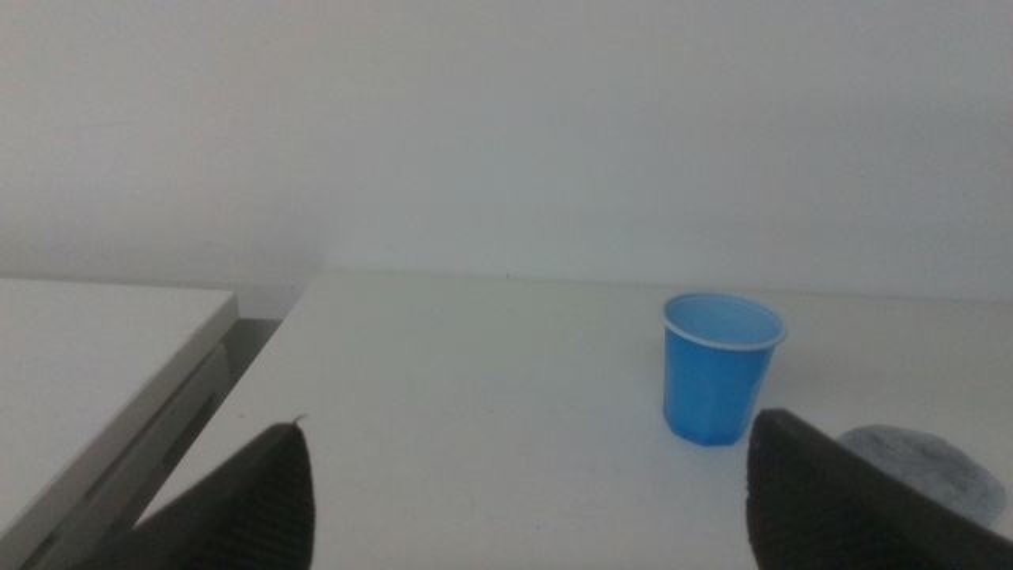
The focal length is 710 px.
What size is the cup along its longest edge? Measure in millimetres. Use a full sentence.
The overall length of the cup works out to 92 mm.
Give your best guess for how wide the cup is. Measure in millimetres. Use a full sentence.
To fit around the cup, the fingers should spread 55 mm.
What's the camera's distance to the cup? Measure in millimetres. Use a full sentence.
The cup appears at a camera distance of 412 mm.
